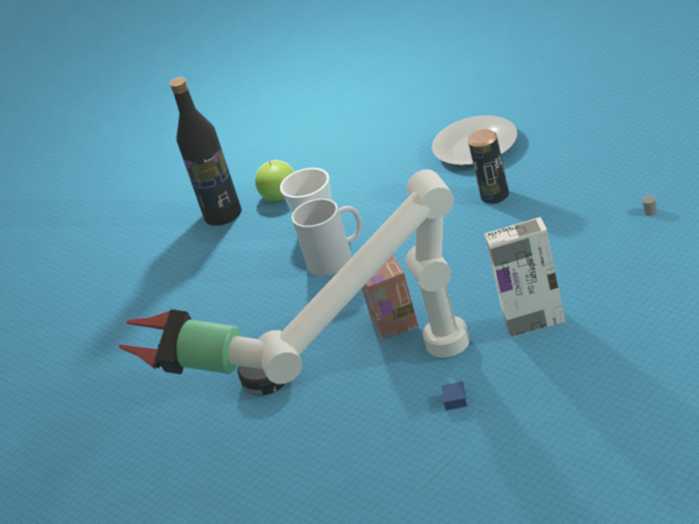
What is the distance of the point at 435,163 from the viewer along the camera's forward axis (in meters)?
3.11

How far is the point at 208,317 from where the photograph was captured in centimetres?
289.0

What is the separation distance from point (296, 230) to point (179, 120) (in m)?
0.33

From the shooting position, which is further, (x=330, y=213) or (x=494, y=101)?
(x=494, y=101)

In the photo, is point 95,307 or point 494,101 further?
point 494,101

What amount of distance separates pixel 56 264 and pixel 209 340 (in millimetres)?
850

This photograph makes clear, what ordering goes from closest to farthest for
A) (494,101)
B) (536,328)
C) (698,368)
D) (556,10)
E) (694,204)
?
1. (698,368)
2. (536,328)
3. (694,204)
4. (494,101)
5. (556,10)

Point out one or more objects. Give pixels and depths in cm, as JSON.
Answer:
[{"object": "cap", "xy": [649, 205], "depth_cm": 281.2}, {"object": "box", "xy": [390, 300], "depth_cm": 268.5}]

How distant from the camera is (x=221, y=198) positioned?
10.119 feet

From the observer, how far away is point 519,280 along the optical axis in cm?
259.0

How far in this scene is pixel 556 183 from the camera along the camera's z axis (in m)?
2.97

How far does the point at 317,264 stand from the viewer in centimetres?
289.6

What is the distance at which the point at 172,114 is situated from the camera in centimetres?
350.5

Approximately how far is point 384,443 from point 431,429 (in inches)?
2.94

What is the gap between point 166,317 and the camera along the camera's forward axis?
2447 mm

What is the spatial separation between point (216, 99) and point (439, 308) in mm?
1093

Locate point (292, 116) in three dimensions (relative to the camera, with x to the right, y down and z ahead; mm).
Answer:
(-118, -301, 3381)

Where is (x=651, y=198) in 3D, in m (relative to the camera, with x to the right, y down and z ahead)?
(0.521, -0.109, 2.818)
